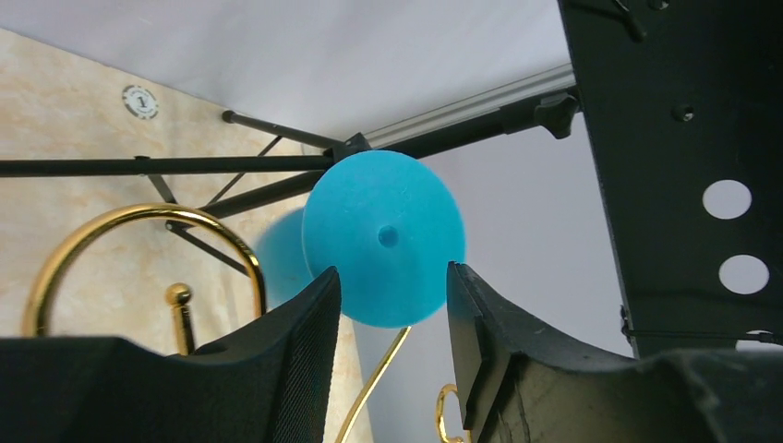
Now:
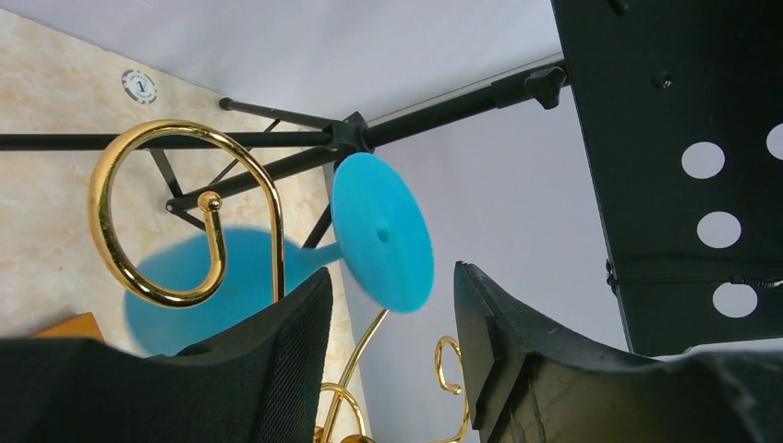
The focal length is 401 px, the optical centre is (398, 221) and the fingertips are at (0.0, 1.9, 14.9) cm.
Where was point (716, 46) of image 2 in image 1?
[742, 77]
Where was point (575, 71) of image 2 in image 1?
[588, 100]
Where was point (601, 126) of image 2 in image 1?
[616, 160]
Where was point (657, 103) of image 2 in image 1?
[677, 137]
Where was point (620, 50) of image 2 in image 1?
[638, 79]
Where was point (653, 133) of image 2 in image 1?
[672, 169]
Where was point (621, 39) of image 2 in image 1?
[639, 67]
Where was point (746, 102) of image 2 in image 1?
[775, 139]
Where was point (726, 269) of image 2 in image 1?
[751, 314]
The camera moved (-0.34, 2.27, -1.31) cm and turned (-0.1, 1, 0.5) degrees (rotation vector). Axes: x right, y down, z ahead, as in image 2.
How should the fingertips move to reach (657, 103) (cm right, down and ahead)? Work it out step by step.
Same point in image 1: (677, 137)
Lens distortion: small
Corrected for the turn = (677, 137) rotated by (0.1, -1, -0.5) degrees = (666, 135)
Disparity in y = 135 − 103 = 32 px
Pixels from centre = 135 − 221 = -86 px
Depth = (focal length × move down − pixels from centre × move ahead) / disparity = (401 × 2.27 − (-86) × (-1.31)) / 32 = (910.27 − 112.66) / 32 = 797.61 / 32 = 24.9 cm
Right of the camera ≈ 16.4 cm
Down from the camera ≈ -7.4 cm
Offset = (right, down, depth) − fingertips = (16.4, -7.4, 24.9) − (0.0, 1.9, 14.9) = (16.4, -9.3, 10.0) cm
If I closed now, would that point be between the fingertips? no
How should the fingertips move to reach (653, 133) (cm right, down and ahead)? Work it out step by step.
Same point in image 1: (672, 169)
Lens distortion: small
Corrected for the turn = (672, 169) rotated by (0.1, -1, -0.5) degrees = (661, 167)
Disparity in y = 167 − 133 = 34 px
Pixels from centre = 167 − 221 = -54 px
Depth = (focal length × move down − pixels from centre × move ahead) / disparity = (401 × 2.27 − (-54) × (-1.31)) / 34 = (910.27 − 70.74) / 34 = 839.53 / 34 = 24.7 cm
Right of the camera ≈ 16.0 cm
Down from the camera ≈ -5.5 cm
Offset = (right, down, depth) − fingertips = (16.0, -5.5, 24.7) − (0.0, 1.9, 14.9) = (16.0, -7.4, 9.8) cm
If I closed now, would that point be between the fingertips? no
